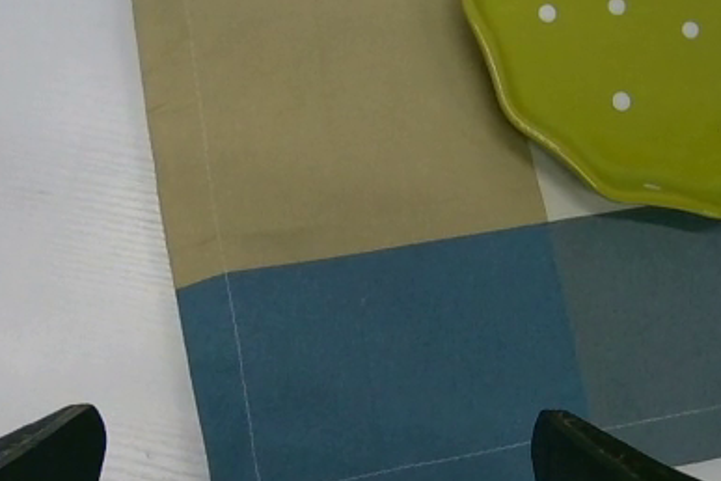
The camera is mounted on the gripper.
direction to move the plate at pixel (x=701, y=40) to reach the placemat at pixel (x=399, y=280), left or right: left
Vertical direction in the photo, the placemat at pixel (x=399, y=280) to the plate at pixel (x=701, y=40): up.
